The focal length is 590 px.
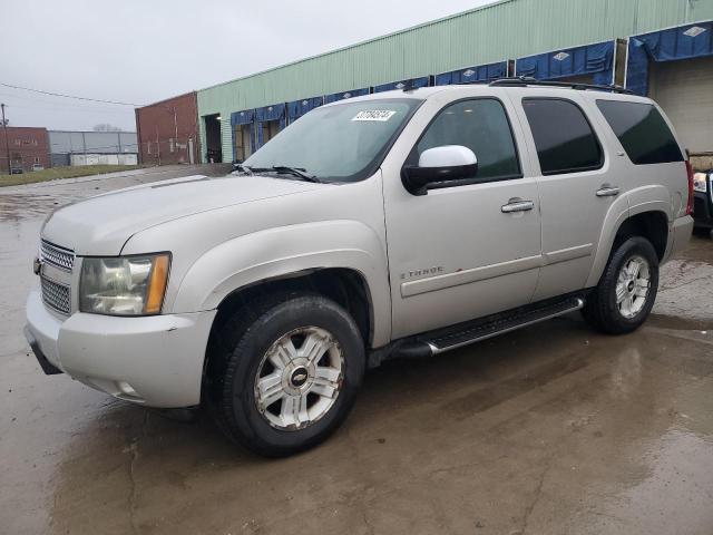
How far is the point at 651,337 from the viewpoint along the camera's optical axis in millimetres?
4719

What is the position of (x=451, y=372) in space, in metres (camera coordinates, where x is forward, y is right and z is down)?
(4.08, 0.65, 0.72)

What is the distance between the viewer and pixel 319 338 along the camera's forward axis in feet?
9.68

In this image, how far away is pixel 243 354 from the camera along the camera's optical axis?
267cm

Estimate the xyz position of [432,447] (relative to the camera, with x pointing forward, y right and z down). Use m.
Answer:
(3.06, 0.39, 0.93)

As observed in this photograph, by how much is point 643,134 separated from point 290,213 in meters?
3.28

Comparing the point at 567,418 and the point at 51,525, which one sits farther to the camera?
the point at 567,418

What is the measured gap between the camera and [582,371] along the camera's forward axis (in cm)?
405

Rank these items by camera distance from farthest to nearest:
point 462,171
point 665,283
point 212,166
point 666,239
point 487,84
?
point 212,166
point 665,283
point 666,239
point 487,84
point 462,171

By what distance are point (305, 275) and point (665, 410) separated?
2.24m

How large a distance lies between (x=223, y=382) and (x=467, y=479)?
1.21 metres

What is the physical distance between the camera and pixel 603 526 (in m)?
2.40

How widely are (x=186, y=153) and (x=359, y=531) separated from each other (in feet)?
145

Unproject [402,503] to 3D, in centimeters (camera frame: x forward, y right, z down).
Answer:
(259, 20, 103)

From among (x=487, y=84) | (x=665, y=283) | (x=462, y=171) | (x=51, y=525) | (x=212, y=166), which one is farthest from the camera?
(x=212, y=166)

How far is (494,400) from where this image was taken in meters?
3.62

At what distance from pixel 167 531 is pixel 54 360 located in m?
0.97

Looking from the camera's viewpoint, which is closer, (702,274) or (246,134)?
(702,274)

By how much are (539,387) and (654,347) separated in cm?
129

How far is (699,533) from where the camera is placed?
7.70 ft

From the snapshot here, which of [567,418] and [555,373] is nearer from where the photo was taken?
[567,418]

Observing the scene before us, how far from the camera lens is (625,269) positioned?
181 inches

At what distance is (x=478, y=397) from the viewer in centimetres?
367
